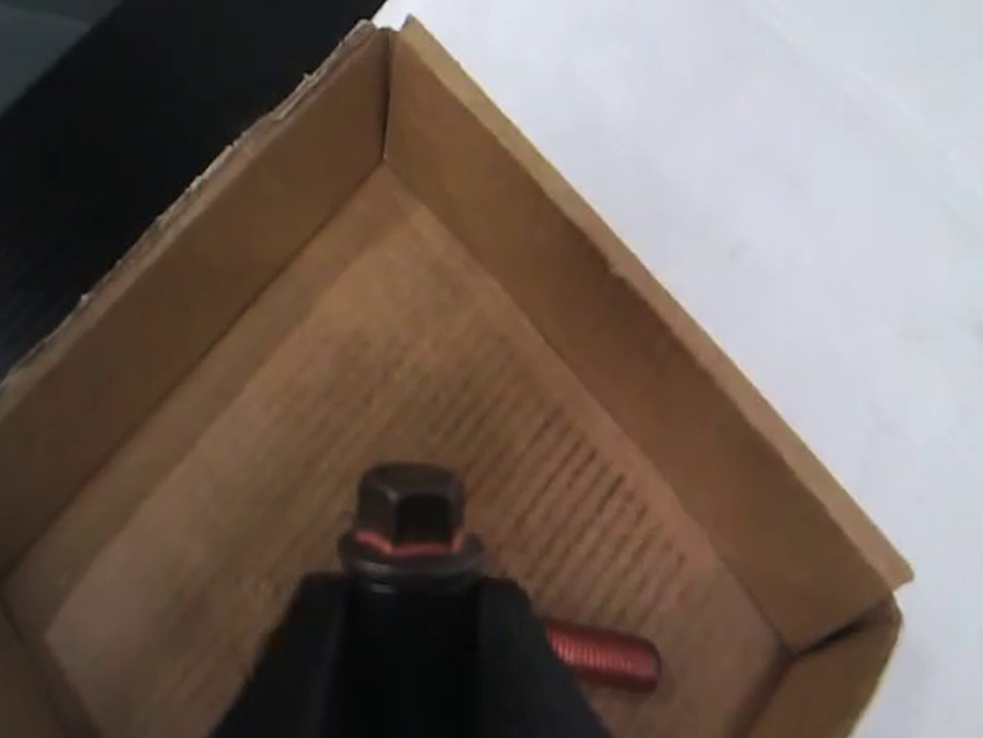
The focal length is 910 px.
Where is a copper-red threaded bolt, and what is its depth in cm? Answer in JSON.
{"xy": [615, 659], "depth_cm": 20.4}
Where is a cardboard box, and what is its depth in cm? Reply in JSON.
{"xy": [382, 285], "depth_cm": 23.4}
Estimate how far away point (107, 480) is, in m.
0.22
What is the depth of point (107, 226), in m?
0.24
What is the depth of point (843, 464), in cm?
22.1
